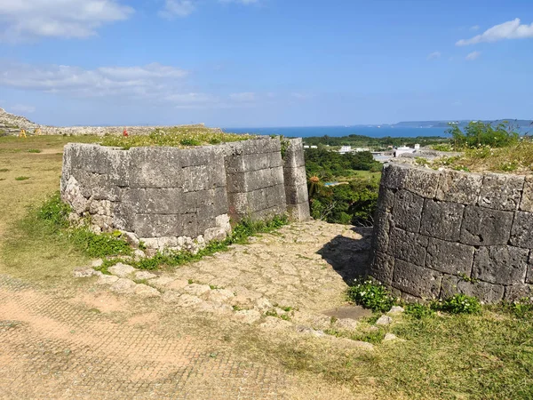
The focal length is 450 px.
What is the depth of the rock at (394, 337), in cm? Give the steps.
Edge pixels: (383, 338), (404, 339)
Actual span ≈ 26.4 cm
Span in pixels = √((404 − 383)² + (339 − 338)²) = 21 px
Depth = focal length × actual span ÷ span in pixels = 450 × 26.4 ÷ 21 = 565.7 cm
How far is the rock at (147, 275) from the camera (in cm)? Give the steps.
Edge pixels: (135, 276), (156, 275)
Actual span ≈ 38.0 cm
Span in pixels = √((156 − 135)² + (276 − 275)²) = 21 px
Depth = focal length × actual span ÷ span in pixels = 450 × 38.0 ÷ 21 = 814.3 cm
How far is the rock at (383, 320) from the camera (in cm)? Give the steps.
Edge pixels: (376, 321), (392, 320)
Actual span ≈ 21.7 cm
Span in pixels = √((392 − 376)² + (321 − 320)²) = 16 px
Depth = focal length × actual span ÷ span in pixels = 450 × 21.7 ÷ 16 = 610.3 cm
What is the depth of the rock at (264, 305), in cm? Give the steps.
Edge pixels: (258, 298), (268, 310)
Actual span ≈ 23.8 cm
Span in pixels = √((268 − 258)² + (310 − 298)²) = 16 px
Depth = focal length × actual span ÷ span in pixels = 450 × 23.8 ÷ 16 = 669.4 cm
